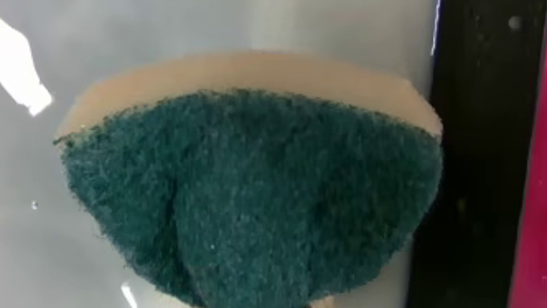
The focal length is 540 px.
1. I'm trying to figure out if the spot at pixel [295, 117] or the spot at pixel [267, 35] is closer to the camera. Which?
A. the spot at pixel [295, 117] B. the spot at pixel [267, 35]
A.
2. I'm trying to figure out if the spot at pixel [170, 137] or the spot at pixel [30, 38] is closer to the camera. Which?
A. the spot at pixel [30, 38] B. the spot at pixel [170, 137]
B.
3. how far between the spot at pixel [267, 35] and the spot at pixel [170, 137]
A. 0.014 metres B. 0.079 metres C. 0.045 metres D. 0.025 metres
B.
